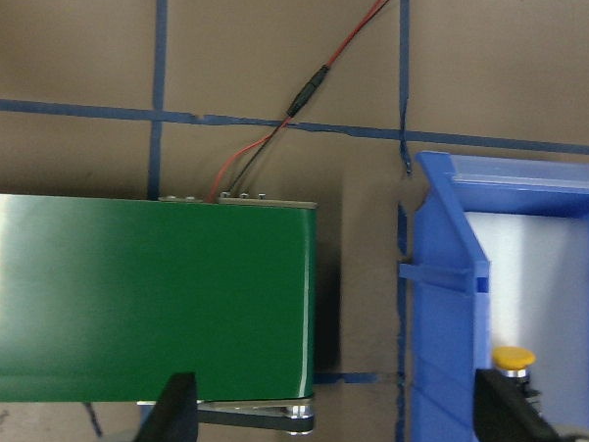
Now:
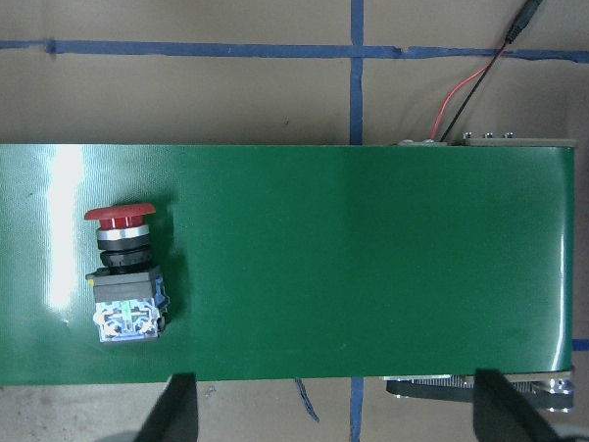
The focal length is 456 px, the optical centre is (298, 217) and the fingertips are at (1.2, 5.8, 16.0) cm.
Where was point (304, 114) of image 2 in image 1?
[105, 167]
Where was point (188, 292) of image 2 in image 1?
out of view
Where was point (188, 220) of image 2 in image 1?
out of view
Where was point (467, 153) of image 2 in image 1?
[217, 210]
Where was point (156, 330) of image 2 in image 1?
out of view
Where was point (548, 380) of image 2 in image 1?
[290, 406]
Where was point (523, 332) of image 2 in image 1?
[268, 364]
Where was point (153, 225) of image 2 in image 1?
out of view
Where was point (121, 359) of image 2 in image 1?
out of view
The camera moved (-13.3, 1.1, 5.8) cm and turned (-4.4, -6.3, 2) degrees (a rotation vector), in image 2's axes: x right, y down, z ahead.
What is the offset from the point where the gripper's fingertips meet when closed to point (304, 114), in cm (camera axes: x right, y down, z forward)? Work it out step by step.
In image 1: (105, 167)
Lens distortion: small
With the camera's turn undone = (105, 167) rotated by (4.4, 6.3, -2) degrees = (158, 140)
Parallax in x = 158 - 304 = -146 px
Pixels from centre = 158 - 298 = -140 px
Depth = (focal length · move right - pixels from centre · move ahead) / parallax = (456 · (-13.3) - (-140) · 5.8) / (-146) = (-6064.8 - (-812)) / (-146) = -5252.8 / (-146) = 36.0 cm
Right of the camera = (x - centre x) · depth / focal length = (304 - 298) · 36.0 / 456 = 0.5 cm
Down from the camera = (y - centre y) · depth / focal length = (114 - 217) · 36.0 / 456 = -8.1 cm
Offset = (right, down, depth) - fingertips = (0.5, -8.1, 36.0) - (1.2, 5.8, 16.0) = (-0.7, -13.9, 20.0) cm
Would the fingertips close on that exact spot? no
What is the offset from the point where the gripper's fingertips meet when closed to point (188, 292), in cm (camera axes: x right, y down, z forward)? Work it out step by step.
In image 1: out of view, so can't triangulate
Depth by eye ≈ 28.8 cm
Right of the camera = (x - centre x) · depth / focal length = (188 - 298) · 28.8 / 456 = -6.9 cm
Down from the camera = (y - centre y) · depth / focal length = (292 - 217) · 28.8 / 456 = 4.7 cm
Offset = (right, down, depth) - fingertips = (-6.9, 4.7, 28.8) - (1.2, 5.8, 16.0) = (-8.1, -1.1, 12.8) cm
Would the fingertips close on that exact spot? no
